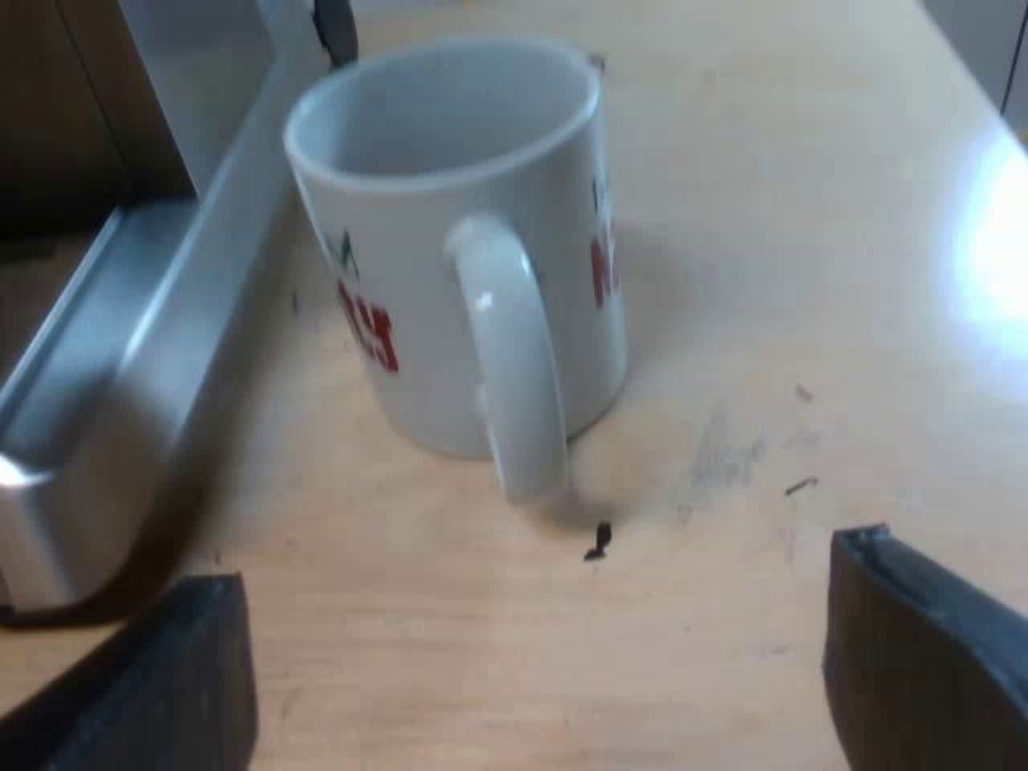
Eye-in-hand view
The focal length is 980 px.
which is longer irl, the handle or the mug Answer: The mug.
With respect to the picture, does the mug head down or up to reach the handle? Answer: Down.
